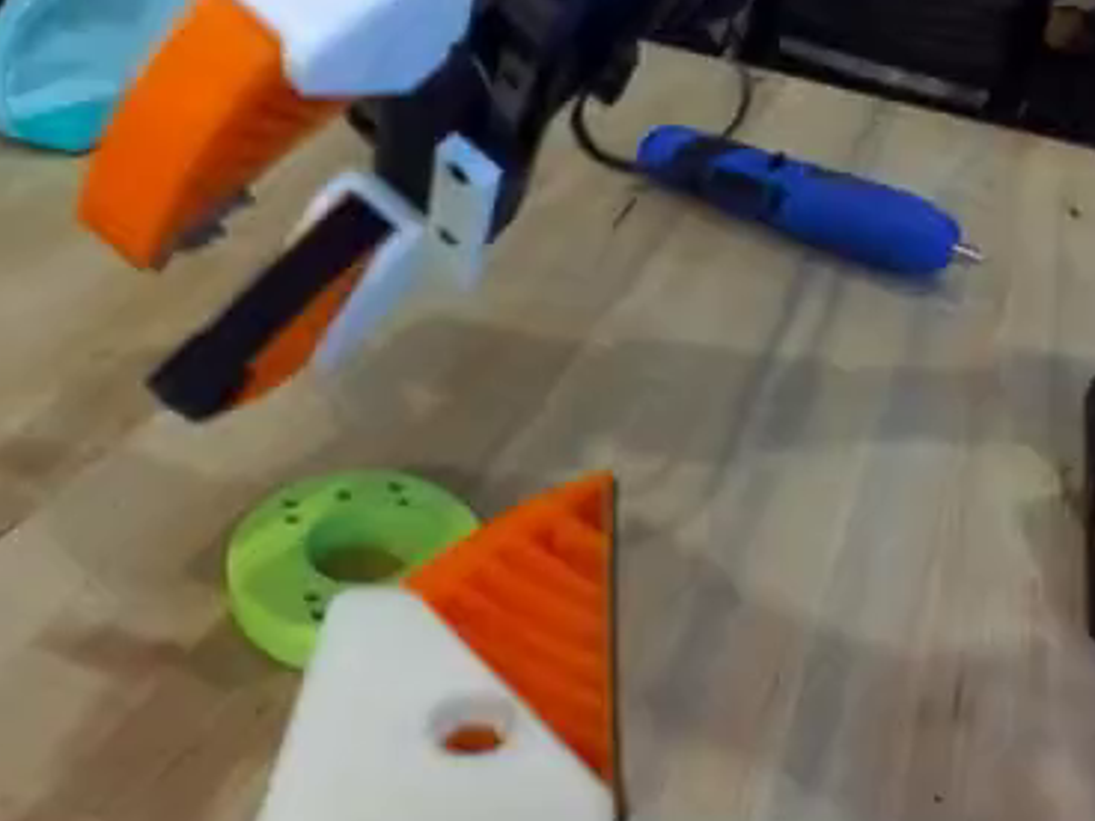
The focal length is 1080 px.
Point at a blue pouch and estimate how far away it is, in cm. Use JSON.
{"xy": [87, 16], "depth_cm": 62.2}
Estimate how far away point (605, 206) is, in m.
0.668
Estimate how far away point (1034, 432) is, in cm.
52.6
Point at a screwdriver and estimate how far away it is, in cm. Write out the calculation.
Pixel: (840, 212)
Edge pixels: (640, 147), (981, 261)
Size in pixels = sqrt((981 - 640)^2 + (261 - 147)^2) = 360 px
Real size: about 22.3 cm
Distance from the camera = focal length * real size / size in pixels = 1080 * 22.3 / 360 = 66.9 cm
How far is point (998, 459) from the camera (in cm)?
50.4
